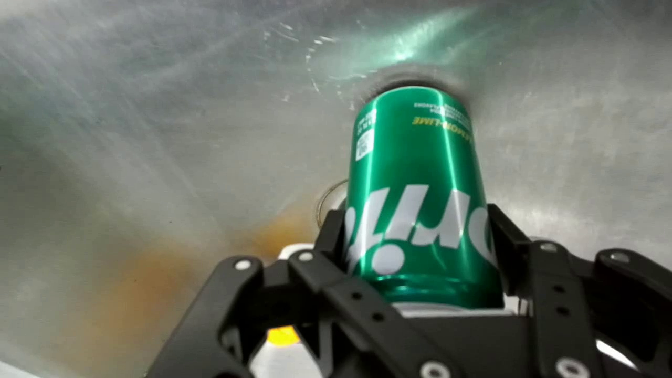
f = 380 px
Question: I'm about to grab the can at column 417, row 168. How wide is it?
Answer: 1.9 inches

